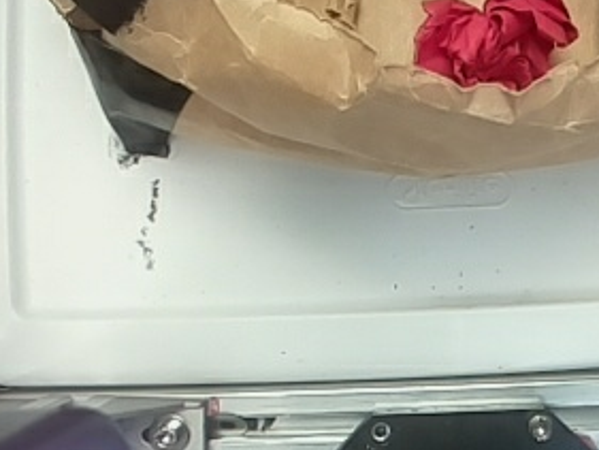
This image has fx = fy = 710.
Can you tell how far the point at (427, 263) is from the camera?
27.4 cm.
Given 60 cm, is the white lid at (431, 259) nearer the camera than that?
Yes.
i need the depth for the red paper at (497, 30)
23.5 cm.
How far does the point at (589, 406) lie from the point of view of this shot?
26.2 cm.
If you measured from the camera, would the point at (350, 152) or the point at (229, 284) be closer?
The point at (350, 152).
